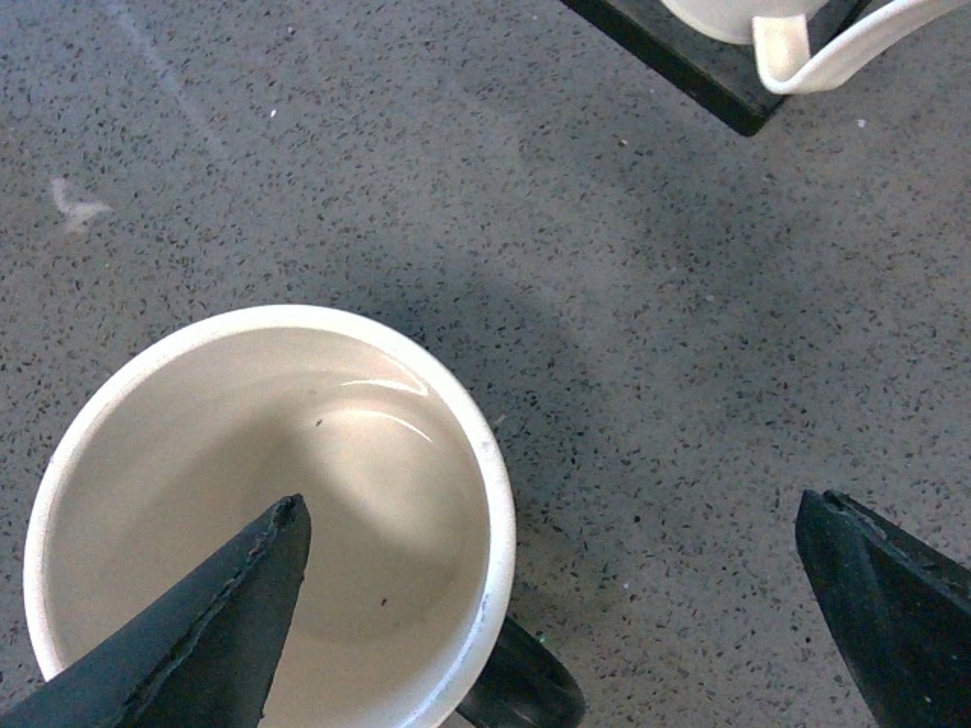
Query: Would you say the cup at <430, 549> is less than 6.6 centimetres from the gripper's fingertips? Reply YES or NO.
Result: NO.
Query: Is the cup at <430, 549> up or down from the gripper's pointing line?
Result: Down.
